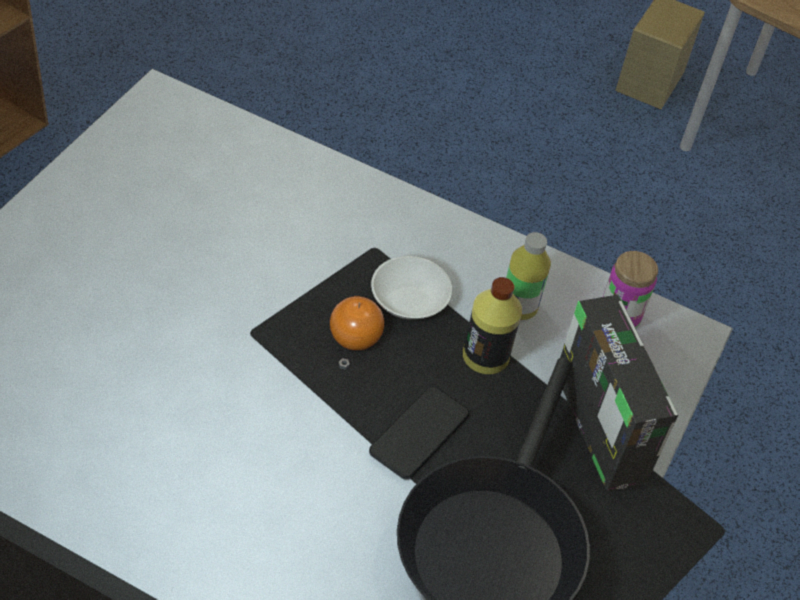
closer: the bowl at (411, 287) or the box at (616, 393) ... the box
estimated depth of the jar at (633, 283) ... 177 centimeters
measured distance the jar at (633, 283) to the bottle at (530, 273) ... 14 centimeters
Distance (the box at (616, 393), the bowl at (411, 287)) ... 39 centimeters
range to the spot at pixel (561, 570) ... 159 centimeters
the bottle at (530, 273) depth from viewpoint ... 178 centimeters
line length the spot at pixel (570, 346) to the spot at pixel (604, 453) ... 15 centimeters
